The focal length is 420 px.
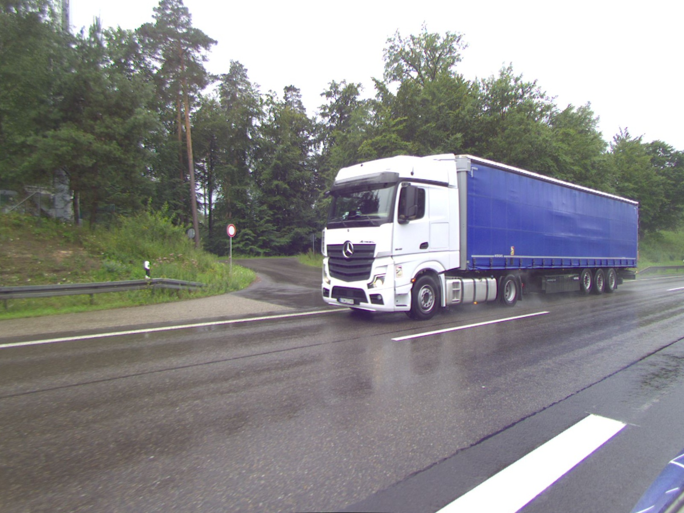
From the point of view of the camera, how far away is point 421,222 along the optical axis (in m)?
9.71

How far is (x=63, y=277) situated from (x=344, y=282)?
30.2ft

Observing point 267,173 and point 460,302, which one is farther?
point 267,173

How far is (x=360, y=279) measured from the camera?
997 cm

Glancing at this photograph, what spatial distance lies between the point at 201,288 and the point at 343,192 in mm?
7486

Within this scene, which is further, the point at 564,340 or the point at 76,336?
the point at 564,340

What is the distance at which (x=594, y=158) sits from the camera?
40865 millimetres

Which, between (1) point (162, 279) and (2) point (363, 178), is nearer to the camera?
(2) point (363, 178)

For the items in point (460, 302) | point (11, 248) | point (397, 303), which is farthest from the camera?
point (11, 248)

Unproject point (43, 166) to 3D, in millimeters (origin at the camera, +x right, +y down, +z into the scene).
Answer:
(-9706, -2838, 13803)

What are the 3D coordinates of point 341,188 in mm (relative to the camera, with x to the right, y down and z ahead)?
(-5, -1659, 10767)

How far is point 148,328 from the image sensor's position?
853 cm

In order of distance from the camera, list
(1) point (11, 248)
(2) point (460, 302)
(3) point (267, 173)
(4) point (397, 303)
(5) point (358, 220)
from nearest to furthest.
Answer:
(4) point (397, 303) → (5) point (358, 220) → (2) point (460, 302) → (1) point (11, 248) → (3) point (267, 173)

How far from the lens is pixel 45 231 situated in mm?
14420

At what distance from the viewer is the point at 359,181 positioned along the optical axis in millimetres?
10409

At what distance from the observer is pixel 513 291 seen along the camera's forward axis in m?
12.7

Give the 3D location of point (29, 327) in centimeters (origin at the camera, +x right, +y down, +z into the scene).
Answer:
(-655, 143, 894)

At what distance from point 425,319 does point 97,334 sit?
670 centimetres

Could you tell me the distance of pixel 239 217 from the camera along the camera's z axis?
55182mm

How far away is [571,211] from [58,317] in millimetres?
15699

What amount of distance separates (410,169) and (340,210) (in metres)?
2.41

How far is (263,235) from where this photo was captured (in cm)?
5468

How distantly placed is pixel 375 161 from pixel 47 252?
36.2ft
